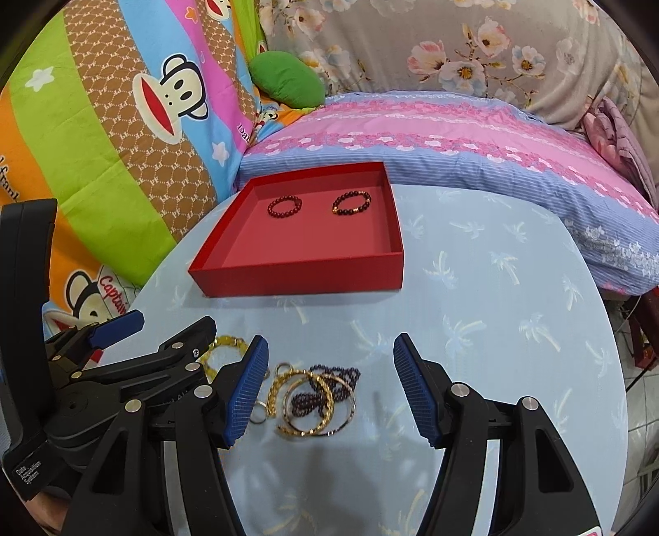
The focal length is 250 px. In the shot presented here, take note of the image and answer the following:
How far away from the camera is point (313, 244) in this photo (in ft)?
1.101

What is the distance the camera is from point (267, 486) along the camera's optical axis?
0.483 ft

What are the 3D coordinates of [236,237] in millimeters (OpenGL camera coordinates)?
(-147, 62, -376)

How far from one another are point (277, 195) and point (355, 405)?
380mm

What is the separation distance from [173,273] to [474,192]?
0.514 meters

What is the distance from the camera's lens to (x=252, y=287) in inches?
10.81

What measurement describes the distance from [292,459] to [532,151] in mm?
758

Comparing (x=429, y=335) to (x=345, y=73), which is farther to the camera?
(x=345, y=73)

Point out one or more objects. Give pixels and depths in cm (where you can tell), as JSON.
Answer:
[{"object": "round table", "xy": [494, 289], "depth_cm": 23.6}, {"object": "red tray", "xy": [297, 276], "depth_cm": 25.5}, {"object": "dark purple bead strand", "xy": [341, 390]}, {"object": "dark red bead bracelet", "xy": [284, 205]}]

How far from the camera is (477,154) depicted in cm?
40.7

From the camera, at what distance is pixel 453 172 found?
1.329 feet

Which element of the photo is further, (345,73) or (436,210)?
(345,73)

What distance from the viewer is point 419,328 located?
0.225m

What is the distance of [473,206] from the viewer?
341 mm

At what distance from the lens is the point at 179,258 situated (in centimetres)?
37.3

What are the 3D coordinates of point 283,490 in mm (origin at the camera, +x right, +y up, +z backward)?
(-36, -164, -145)

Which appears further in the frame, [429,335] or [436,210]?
[436,210]

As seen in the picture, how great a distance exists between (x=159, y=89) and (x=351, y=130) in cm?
47.0
